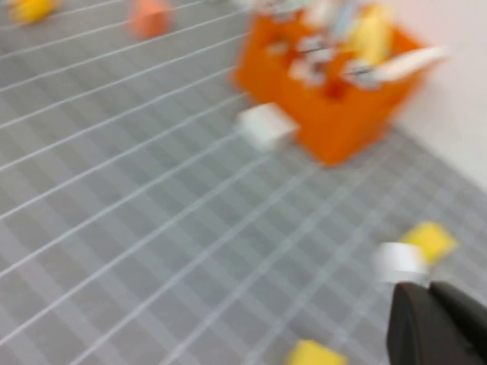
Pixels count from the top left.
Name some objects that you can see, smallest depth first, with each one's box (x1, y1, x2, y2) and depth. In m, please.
white block: [374, 243, 427, 283]; 0.465 m
yellow block: [399, 222, 458, 265]; 0.491 m
yellow toy: [346, 4, 393, 66]; 0.508 m
orange box: [234, 14, 428, 166]; 0.522 m
white block: [237, 103, 298, 151]; 0.542 m
orange block: [129, 0, 173, 39]; 0.618 m

